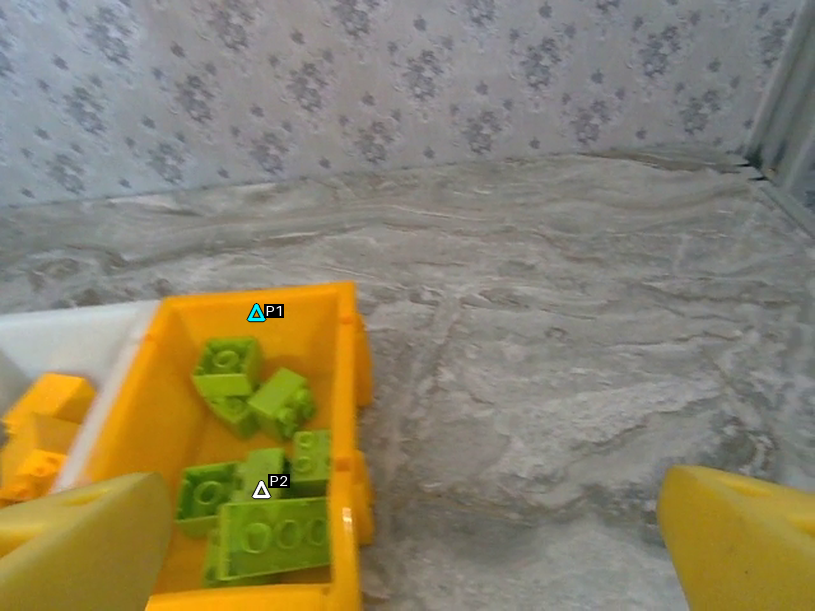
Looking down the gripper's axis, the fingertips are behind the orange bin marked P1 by 200 mm.
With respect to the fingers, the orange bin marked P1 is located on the left.
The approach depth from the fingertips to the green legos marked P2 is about 120 mm.
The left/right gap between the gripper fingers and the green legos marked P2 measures 76 mm to the left.
